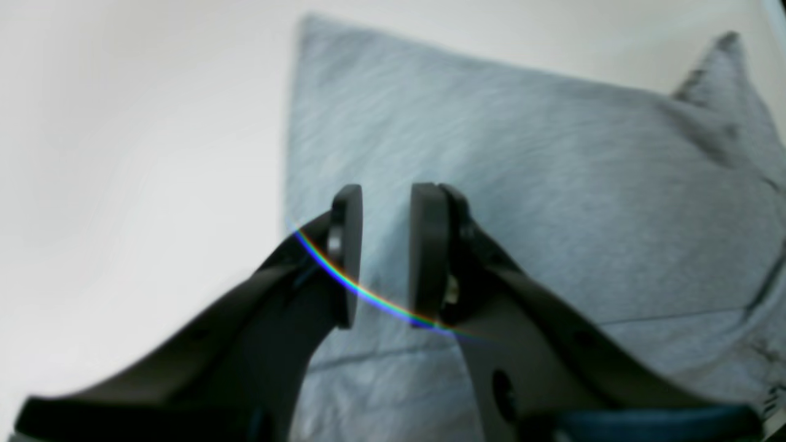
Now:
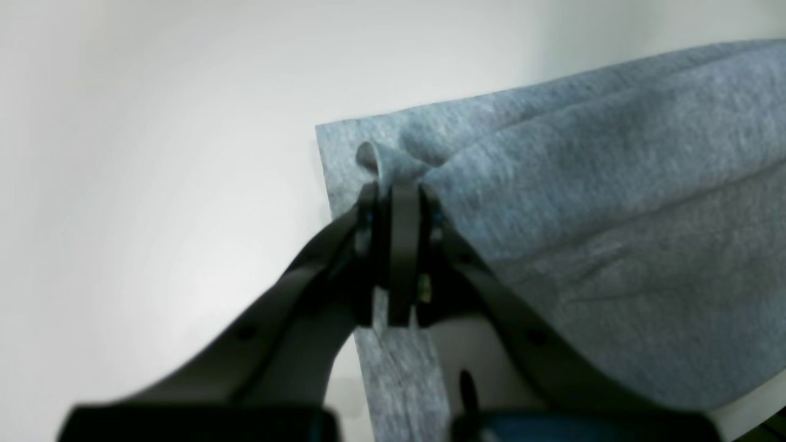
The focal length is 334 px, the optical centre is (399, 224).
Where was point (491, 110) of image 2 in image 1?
hidden
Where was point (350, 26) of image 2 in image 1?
[353, 140]
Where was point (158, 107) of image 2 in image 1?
[182, 162]
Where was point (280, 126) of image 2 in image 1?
[280, 200]
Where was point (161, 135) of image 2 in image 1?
[177, 185]
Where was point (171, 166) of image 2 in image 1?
[178, 212]
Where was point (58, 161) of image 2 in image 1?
[71, 185]
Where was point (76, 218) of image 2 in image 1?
[69, 238]
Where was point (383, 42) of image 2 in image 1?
[374, 157]
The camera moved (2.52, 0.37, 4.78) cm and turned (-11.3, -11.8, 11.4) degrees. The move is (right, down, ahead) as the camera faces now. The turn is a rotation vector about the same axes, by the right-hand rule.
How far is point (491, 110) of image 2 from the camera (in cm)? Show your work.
Match in image 1: hidden, so can't triangulate
Estimated depth ≈ 17.7 cm
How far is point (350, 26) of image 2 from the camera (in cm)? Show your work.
Match in image 1: (353, 140)
Lens distortion: small
With the camera's turn undone = (353, 140) rotated by (11.3, 11.8, -11.4) degrees = (398, 72)
Disparity in x = 398 − 350 = 48 px
Pixels from centre = 398 − 399 = -1 px
Depth = (focal length × move right − pixels from centre × move ahead) / disparity = (334 × 2.52 − (-1) × 4.78) / 48 = (841.68 − (-4.78)) / 48 = 846.46 / 48 = 17.6 cm
